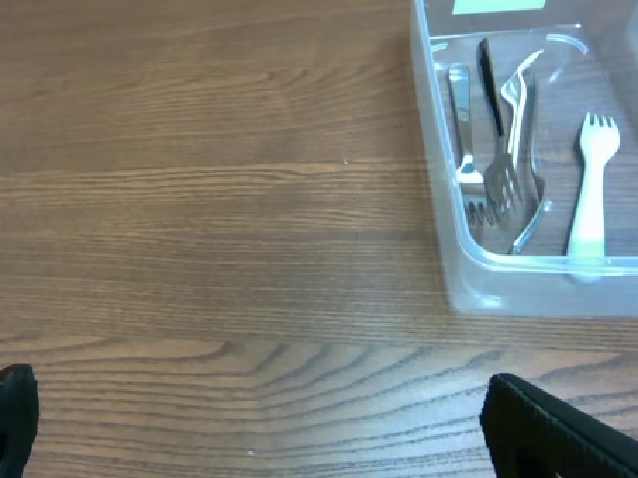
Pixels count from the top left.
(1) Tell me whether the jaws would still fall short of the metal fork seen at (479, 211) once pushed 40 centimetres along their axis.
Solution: Nope.
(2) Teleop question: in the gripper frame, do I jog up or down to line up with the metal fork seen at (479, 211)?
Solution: down
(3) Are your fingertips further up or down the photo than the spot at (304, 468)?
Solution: Up.
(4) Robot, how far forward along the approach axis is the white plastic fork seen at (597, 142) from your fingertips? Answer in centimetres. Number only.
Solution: 27.6
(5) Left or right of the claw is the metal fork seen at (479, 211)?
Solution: right
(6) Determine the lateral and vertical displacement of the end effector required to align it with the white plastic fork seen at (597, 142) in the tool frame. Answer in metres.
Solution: 0.261 right; 0.024 down
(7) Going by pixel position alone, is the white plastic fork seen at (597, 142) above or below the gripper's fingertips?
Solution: Above.
